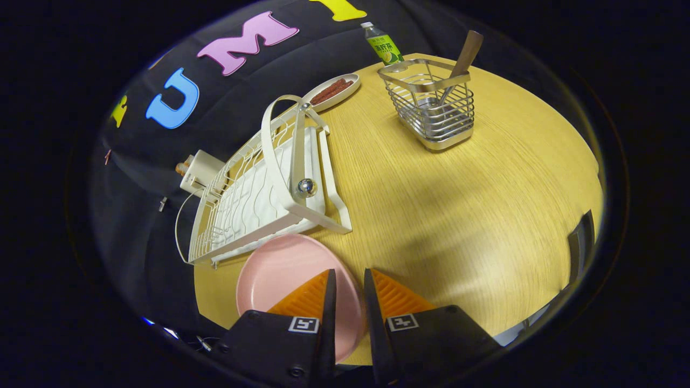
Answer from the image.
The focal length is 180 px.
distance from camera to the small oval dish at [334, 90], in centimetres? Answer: 40.7
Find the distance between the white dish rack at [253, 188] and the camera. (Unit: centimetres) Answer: 35.8
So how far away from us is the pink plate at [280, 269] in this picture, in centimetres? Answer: 20.9
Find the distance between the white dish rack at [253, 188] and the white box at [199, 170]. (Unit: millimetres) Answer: 277
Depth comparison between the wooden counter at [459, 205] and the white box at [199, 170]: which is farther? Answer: white box
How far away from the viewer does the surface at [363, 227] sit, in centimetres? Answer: 18.5
